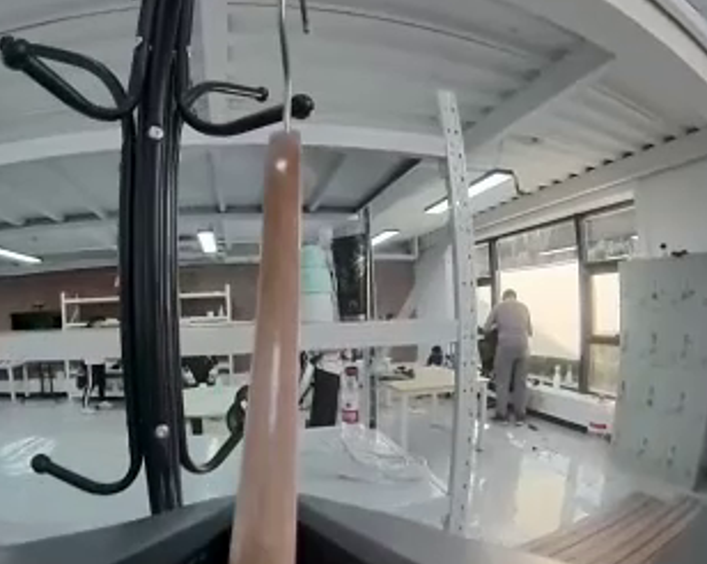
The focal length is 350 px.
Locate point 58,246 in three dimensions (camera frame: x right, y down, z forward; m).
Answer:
(-3.645, -0.561, 3.412)

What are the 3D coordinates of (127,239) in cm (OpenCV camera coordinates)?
(-17.5, -3.8, 23.7)

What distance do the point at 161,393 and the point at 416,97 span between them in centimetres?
250.5

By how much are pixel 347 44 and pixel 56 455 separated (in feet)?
7.41

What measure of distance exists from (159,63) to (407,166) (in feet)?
2.50

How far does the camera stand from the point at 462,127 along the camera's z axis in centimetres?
269.5

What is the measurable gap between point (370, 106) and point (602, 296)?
11.154ft

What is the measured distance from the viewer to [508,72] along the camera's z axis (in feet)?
6.53

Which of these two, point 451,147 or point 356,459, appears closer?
point 451,147

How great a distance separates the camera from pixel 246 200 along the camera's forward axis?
1.12 m

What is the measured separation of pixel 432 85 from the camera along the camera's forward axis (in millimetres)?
2143

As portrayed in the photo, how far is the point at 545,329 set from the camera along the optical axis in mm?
4467

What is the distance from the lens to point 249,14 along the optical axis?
1.39 m

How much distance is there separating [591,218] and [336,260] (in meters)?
4.29

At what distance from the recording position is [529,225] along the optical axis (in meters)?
4.50

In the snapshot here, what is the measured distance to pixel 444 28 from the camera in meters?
1.63

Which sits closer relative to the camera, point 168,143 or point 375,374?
point 168,143

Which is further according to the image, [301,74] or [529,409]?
[529,409]

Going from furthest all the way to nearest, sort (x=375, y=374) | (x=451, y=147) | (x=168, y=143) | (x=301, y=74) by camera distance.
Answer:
(x=301, y=74) > (x=375, y=374) > (x=451, y=147) > (x=168, y=143)

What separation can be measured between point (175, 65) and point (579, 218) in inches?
186.84

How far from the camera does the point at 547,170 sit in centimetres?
359.7

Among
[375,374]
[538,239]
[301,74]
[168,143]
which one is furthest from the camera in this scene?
[538,239]

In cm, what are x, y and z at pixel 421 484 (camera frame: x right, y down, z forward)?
(18.4, 49.4, 78.2)
